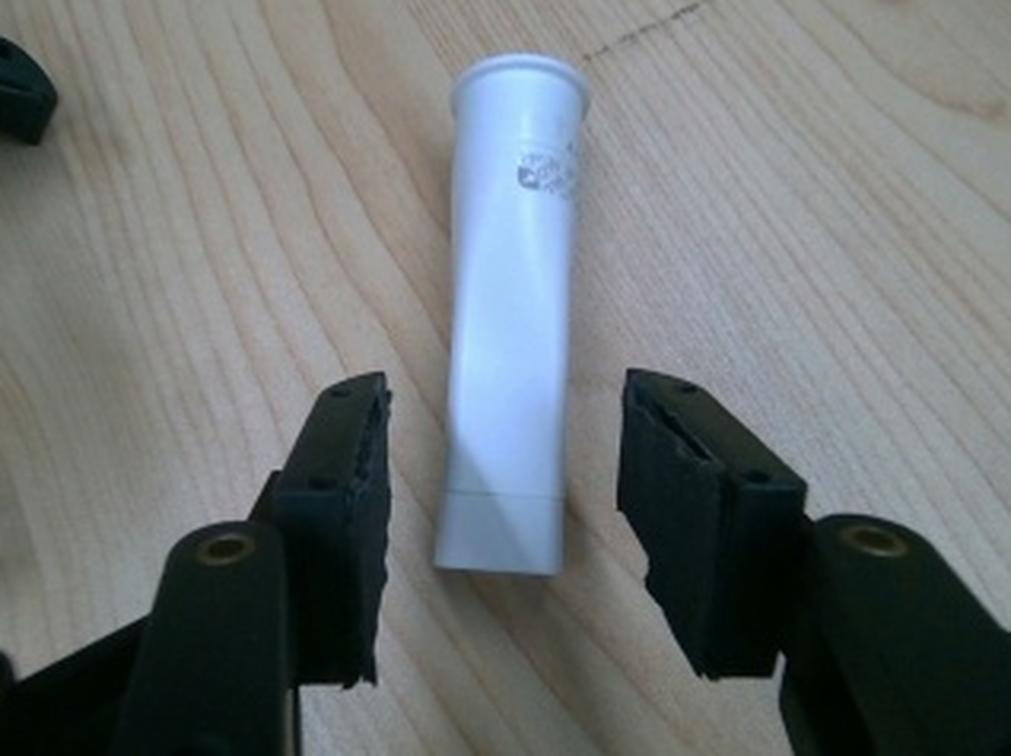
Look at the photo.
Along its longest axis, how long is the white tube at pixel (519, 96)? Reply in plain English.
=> Measured end to end, the white tube at pixel (519, 96) is approximately 3.4 in.
